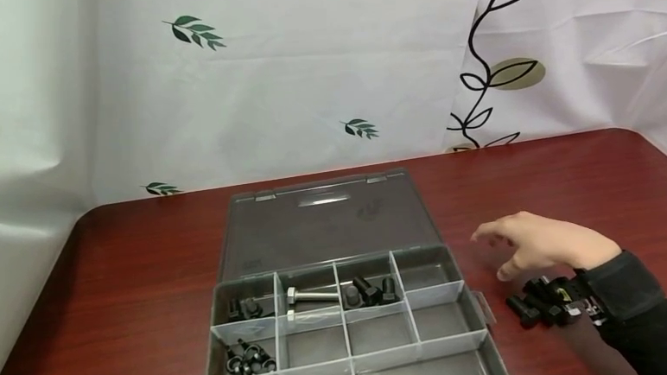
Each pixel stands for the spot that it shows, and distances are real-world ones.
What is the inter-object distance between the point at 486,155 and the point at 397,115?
20.9cm

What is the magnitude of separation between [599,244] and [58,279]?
68.9 centimetres

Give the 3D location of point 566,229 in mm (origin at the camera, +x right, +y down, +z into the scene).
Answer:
(233, 46, 383)

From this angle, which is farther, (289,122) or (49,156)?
(289,122)

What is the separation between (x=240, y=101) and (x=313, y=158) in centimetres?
16.7

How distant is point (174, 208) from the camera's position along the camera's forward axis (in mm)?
691

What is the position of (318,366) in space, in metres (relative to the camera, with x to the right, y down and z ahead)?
(-0.015, 0.209, 0.436)

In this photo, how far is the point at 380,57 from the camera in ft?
1.78

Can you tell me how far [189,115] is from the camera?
58.3 centimetres

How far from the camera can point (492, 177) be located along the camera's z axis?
2.211 ft

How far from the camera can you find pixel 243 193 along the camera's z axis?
668 mm

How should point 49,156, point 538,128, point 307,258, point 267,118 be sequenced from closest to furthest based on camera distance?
point 49,156 → point 267,118 → point 538,128 → point 307,258

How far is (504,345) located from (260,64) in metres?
0.49

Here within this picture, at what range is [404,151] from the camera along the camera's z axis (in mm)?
696

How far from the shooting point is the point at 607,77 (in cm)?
61.0

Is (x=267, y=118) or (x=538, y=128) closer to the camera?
(x=267, y=118)

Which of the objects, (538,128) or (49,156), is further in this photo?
(538,128)

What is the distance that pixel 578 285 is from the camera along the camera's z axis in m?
0.37

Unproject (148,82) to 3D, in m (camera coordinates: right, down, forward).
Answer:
(-0.242, -0.154, 0.535)

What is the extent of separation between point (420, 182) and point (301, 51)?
32.3cm

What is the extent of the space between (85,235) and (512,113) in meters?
0.73

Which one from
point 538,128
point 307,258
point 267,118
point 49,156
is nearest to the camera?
point 49,156

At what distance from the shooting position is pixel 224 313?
0.52 metres
